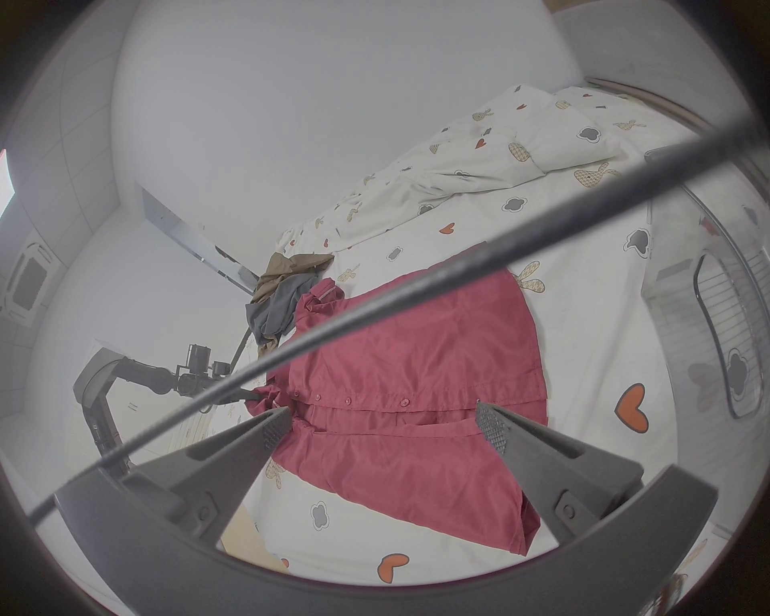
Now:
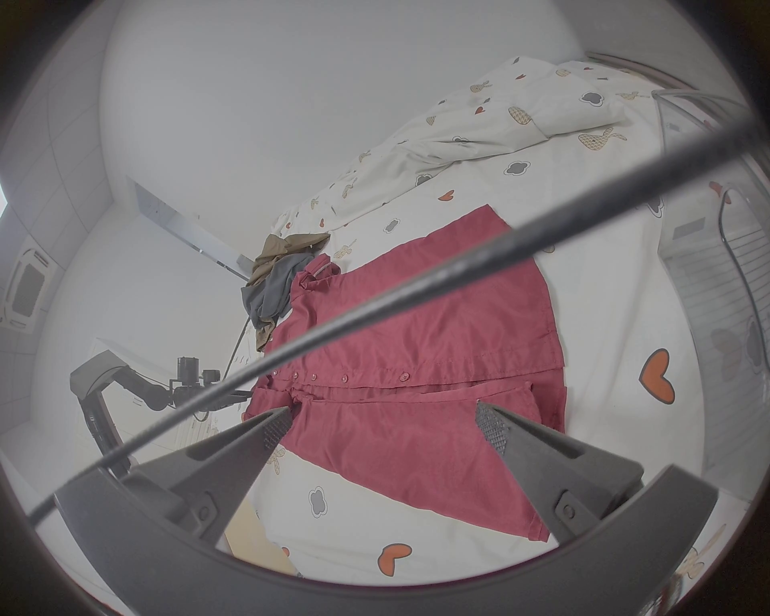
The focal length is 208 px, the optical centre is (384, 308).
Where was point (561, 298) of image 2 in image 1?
[548, 337]
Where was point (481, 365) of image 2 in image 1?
[473, 395]
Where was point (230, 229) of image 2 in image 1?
[234, 242]
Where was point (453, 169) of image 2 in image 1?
[454, 200]
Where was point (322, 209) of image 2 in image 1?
[326, 229]
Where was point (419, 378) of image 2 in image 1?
[418, 404]
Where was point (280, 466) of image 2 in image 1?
[281, 481]
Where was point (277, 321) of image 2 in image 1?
[280, 339]
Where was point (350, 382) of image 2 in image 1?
[353, 405]
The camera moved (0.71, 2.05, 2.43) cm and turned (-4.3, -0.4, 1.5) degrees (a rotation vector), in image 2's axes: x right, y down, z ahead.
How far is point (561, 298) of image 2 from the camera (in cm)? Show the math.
Same point in image 1: (548, 337)
Lens distortion: too large to triangulate
Depth by eye ≈ 15.7 cm
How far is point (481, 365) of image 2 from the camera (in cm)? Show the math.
Same point in image 1: (473, 395)
Lens distortion: too large to triangulate
Depth by eye ≈ 18.1 cm
